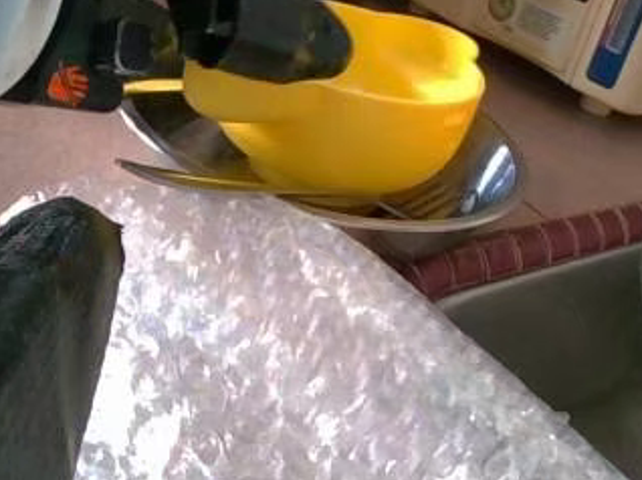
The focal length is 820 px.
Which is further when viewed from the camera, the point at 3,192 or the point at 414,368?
the point at 3,192

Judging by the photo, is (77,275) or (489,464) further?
(489,464)

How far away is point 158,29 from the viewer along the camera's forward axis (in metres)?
0.206

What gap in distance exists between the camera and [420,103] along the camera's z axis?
0.895ft

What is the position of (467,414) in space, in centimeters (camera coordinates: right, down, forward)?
(3.2, 3.8, 18.2)

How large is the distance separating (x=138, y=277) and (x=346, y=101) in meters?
0.101

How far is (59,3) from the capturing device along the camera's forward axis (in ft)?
0.562

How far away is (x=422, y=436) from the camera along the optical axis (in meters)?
0.175

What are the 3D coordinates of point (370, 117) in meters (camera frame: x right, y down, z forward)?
(0.016, -0.041, 0.269)

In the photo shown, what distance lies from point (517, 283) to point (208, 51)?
0.178 meters

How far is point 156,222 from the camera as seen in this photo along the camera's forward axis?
0.212 metres

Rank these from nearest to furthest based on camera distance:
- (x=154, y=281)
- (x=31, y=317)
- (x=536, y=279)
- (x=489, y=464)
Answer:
(x=31, y=317)
(x=489, y=464)
(x=154, y=281)
(x=536, y=279)

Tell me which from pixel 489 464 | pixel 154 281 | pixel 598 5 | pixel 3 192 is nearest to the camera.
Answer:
pixel 489 464

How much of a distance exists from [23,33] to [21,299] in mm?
110

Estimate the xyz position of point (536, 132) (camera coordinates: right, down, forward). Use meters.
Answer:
(0.117, -0.060, 0.440)

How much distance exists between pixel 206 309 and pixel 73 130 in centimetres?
15.8

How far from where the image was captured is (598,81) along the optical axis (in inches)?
17.24

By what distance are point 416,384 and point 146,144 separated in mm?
133

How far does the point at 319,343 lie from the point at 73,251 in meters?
0.113

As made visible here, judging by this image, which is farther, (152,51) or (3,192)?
(3,192)

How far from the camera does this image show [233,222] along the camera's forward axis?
8.68 inches

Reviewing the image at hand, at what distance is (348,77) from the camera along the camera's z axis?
0.350 m

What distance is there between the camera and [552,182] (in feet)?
1.286
